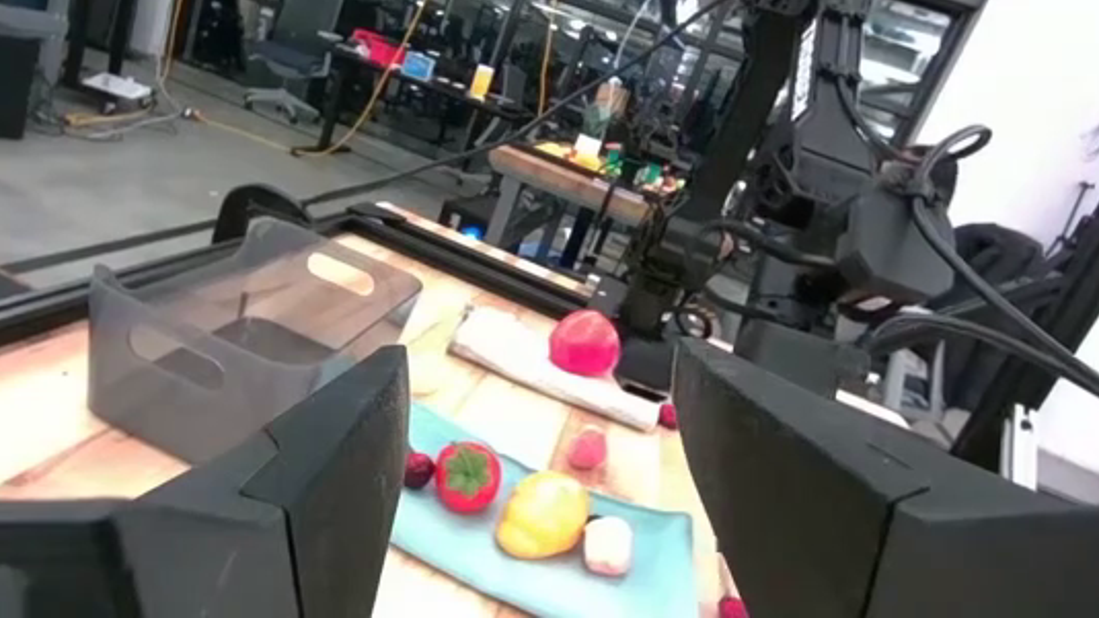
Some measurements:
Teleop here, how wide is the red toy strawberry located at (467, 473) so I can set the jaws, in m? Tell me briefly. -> The breadth of the red toy strawberry located at (467, 473) is about 0.036m.
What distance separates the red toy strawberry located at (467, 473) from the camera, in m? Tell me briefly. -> The z-distance from the camera to the red toy strawberry located at (467, 473) is 0.374m.
